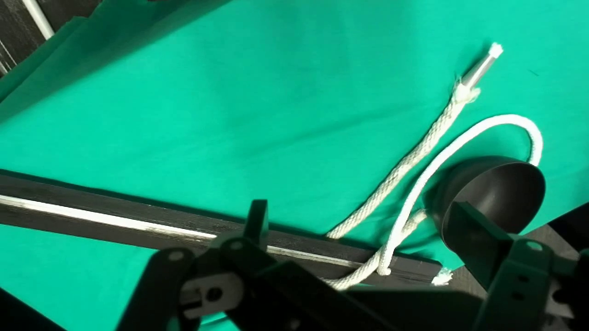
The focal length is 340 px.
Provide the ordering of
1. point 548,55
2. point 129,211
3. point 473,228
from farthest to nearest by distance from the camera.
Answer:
1. point 548,55
2. point 129,211
3. point 473,228

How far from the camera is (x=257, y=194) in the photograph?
48.9cm

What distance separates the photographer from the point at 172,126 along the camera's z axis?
42.0 centimetres

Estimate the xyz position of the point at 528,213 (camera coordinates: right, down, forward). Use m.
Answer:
(0.372, 0.074, 0.543)

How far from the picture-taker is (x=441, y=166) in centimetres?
52.5

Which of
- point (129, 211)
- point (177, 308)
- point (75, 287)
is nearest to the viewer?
point (177, 308)

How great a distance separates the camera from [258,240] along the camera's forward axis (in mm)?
127

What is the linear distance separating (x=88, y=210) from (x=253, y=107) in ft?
0.81

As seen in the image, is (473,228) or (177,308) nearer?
(177,308)

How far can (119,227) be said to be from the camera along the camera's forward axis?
17.67 inches

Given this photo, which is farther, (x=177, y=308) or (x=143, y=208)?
(x=143, y=208)

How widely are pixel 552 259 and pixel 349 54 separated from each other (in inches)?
13.81

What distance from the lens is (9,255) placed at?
0.46m

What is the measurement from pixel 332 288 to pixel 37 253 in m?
0.54

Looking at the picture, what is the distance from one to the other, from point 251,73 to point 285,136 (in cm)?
9.5

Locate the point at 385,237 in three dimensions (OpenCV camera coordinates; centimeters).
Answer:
(15.4, 12.1, 57.9)

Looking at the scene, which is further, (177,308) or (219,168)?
(219,168)

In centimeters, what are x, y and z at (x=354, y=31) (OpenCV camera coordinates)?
(6.9, -16.3, 40.5)

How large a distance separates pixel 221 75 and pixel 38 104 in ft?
0.68

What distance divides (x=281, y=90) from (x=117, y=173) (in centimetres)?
23.7

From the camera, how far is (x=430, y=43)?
43.2cm

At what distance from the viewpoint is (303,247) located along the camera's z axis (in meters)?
0.52

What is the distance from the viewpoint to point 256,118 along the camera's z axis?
435 millimetres
